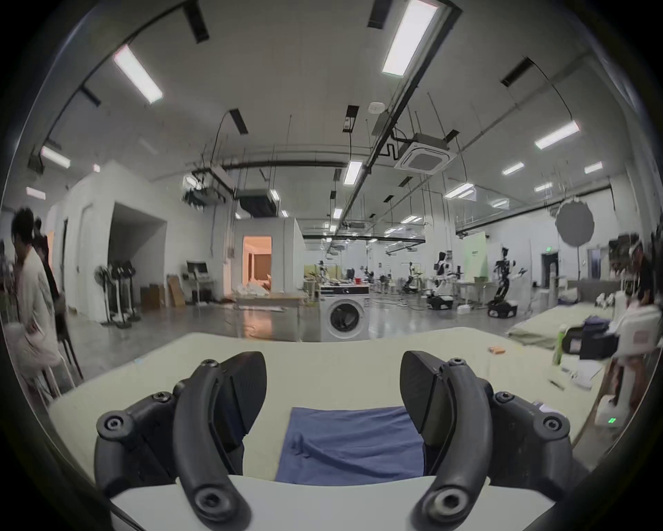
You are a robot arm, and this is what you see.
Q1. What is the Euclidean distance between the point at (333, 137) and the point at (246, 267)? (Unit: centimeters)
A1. Estimated: 567.0 cm.

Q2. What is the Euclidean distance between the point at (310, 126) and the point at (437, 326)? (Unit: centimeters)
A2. Estimated: 617.8 cm.

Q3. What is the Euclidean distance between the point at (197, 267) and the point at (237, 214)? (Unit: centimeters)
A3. Estimated: 283.8 cm.

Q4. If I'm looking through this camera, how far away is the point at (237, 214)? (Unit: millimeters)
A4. I'd estimate 7019 mm.

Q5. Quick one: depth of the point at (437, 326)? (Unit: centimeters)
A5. Somewhere near 322.8 cm.

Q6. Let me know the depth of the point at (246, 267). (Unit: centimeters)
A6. Approximately 713.8 cm.

